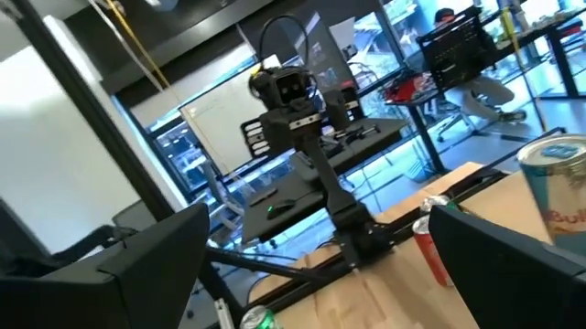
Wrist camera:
Looking down the gripper's axis, how far ahead of the tips is the blue-and-silver canned beverage at 552,158? In cm, please. Number only. 14.2
The blue-and-silver canned beverage at 552,158, relative to the gripper: left side or right side? right
